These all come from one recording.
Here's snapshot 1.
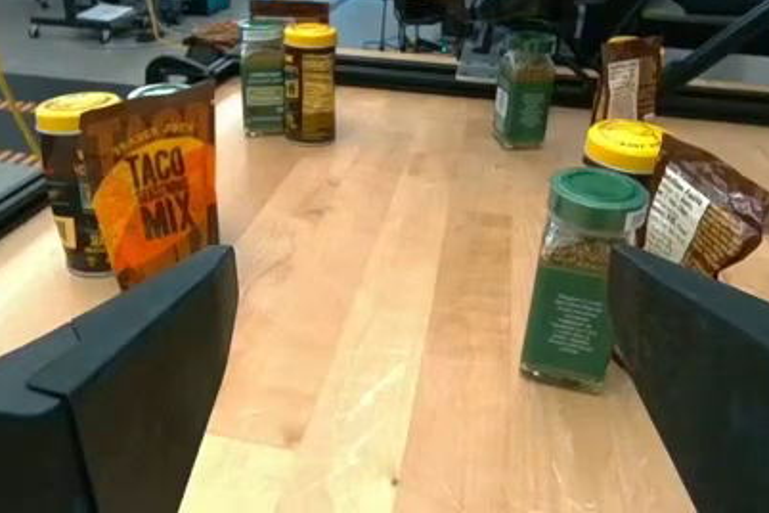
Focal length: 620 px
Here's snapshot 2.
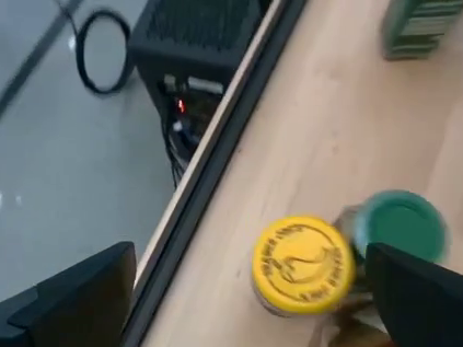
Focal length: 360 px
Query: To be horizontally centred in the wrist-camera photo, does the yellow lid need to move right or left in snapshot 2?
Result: left
